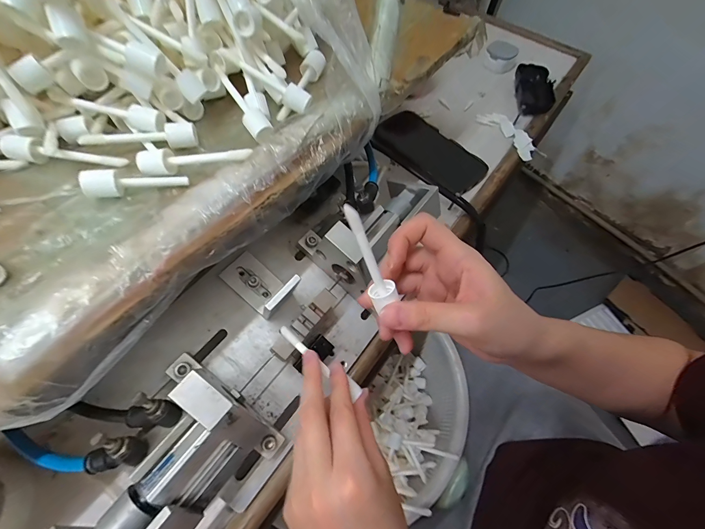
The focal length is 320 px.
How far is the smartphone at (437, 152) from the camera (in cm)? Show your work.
Opposite edges: (382, 121), (480, 182)
Real size across the view ~ 17.0 cm
Size in the image = sqrt((480 - 382)**2 + (182 - 121)**2) = 115 px
Depth = focal length * real size / size in the image = 320 * 17.0 / 115 = 47.3 cm
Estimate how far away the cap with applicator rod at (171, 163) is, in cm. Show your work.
Opposite edges: (135, 164), (248, 156)
Real size across the view ~ 8.4 cm
Size in the image = sqrt((248 - 135)**2 + (164 - 156)**2) = 113 px
Depth = focal length * real size / size in the image = 320 * 8.4 / 113 = 23.8 cm
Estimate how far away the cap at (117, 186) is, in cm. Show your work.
Opposite edges: (78, 183), (189, 183)
Real size across the view ~ 7.9 cm
Size in the image = 189 - 78 = 111 px
Depth = focal length * real size / size in the image = 320 * 7.9 / 111 = 22.8 cm
